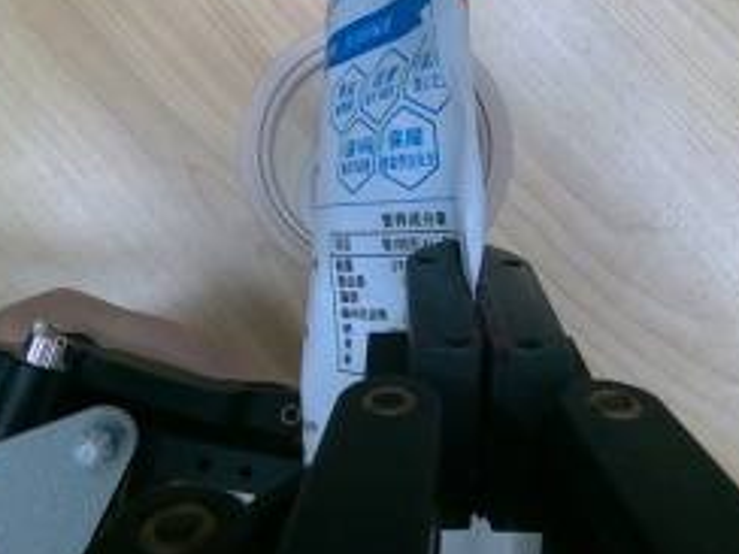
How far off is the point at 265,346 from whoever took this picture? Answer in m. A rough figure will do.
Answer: about 0.29 m
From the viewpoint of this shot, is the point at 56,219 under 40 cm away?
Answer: yes
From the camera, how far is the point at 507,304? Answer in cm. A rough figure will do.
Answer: about 9 cm
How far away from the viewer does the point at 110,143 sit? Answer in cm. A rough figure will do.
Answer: about 29 cm
